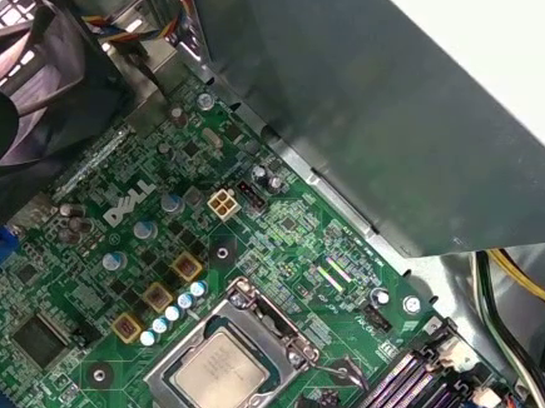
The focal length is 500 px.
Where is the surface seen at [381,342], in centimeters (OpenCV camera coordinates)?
(4.9, 6.2, 22.0)

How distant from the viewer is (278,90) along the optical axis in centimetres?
18.6

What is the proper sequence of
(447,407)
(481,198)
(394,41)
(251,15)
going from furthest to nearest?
1. (447,407)
2. (251,15)
3. (481,198)
4. (394,41)

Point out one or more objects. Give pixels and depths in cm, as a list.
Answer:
- green board (77, 292): 22.2 cm
- cpu (219, 377): 21.1 cm
- latch lever (355, 373): 21.7 cm

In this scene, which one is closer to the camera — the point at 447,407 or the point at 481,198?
the point at 481,198

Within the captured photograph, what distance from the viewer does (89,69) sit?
0.156 m

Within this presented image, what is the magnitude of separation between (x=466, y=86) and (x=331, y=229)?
139 millimetres

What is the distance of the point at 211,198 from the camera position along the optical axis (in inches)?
8.94

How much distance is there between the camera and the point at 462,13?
90 mm

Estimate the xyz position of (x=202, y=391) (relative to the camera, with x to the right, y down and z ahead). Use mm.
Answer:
(-30, 81, 211)

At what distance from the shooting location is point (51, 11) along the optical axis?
5.20 inches

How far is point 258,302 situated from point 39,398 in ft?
0.341

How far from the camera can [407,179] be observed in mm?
153

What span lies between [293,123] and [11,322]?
151 millimetres

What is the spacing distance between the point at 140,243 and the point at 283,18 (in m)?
0.129

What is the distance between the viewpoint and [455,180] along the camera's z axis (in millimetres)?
126

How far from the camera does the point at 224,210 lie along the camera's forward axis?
0.222 m

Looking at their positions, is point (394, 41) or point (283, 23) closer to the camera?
point (394, 41)
